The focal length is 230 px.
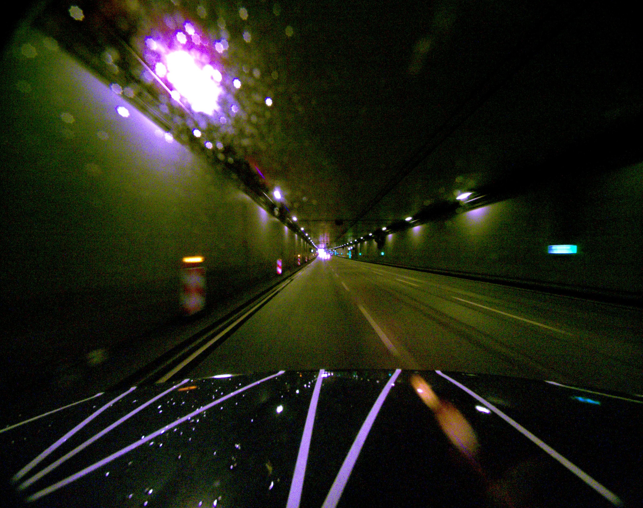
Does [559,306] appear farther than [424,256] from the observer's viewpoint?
No

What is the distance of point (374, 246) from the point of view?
39625 mm

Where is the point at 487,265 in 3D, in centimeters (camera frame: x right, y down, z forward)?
(912, 52, 1251)

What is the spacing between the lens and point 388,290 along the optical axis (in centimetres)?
1038

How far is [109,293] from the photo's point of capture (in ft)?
11.7

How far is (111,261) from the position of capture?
3606mm

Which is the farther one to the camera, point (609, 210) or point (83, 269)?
point (609, 210)

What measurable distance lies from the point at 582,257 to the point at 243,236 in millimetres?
12597

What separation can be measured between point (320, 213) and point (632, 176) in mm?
15430

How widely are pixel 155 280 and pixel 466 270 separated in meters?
15.8

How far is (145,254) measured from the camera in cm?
429

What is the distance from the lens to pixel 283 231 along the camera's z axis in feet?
63.1

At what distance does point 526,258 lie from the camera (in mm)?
10124

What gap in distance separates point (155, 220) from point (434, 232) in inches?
742

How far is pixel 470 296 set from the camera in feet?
28.6

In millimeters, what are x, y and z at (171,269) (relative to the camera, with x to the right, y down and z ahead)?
(-3378, 301, 5026)

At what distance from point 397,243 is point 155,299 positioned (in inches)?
1039

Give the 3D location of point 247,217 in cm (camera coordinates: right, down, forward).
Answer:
(-336, -174, 1010)

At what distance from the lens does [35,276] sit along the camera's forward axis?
8.71 feet

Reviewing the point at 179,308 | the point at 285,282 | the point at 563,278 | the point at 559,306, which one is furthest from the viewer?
the point at 285,282

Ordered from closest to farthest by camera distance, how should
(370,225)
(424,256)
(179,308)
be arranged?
(179,308), (424,256), (370,225)

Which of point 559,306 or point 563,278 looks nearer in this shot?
point 559,306

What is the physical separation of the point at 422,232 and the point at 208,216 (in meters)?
18.7
